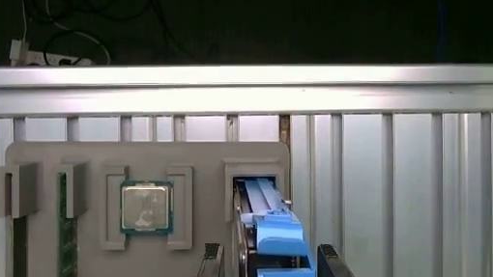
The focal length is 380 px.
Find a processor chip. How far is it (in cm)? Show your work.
Pixel: (145, 199)
Edges: (146, 181), (146, 233)
Size in pixels = 233 − 181 = 52 px
True size ≈ 3.6 cm
Distance = focal length × true size / size in pixels = 380 × 3.6 / 52 = 26.3 cm
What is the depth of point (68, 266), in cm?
26.1
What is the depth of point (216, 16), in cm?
112.0
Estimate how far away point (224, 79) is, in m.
0.288
